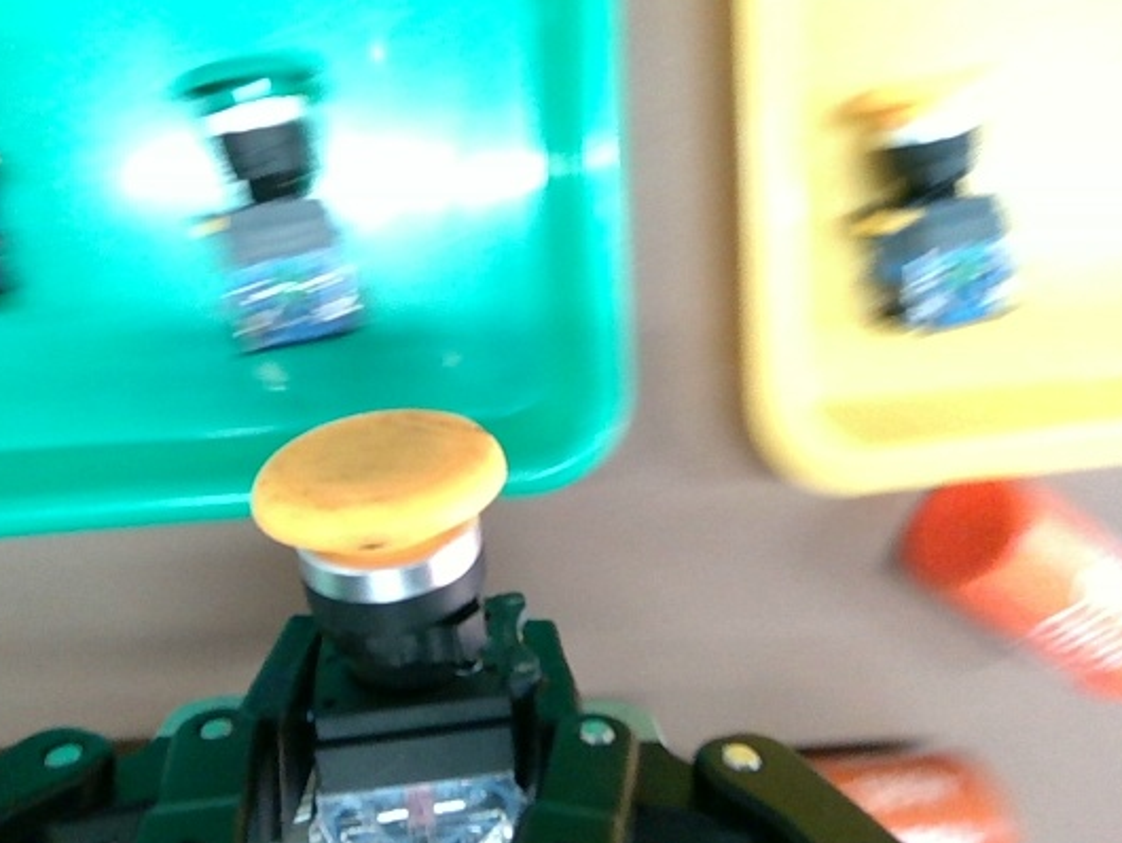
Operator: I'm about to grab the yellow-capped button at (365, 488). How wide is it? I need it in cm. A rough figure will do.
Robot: I'd say 4 centimeters.
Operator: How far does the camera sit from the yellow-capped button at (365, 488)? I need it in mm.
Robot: Maybe 125 millimeters.
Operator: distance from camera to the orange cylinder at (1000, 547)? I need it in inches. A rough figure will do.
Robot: Estimated at 11 inches.
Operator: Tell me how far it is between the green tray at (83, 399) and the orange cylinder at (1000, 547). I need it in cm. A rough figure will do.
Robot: 30 centimeters
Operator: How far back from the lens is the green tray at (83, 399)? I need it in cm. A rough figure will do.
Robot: 25 centimeters, roughly.
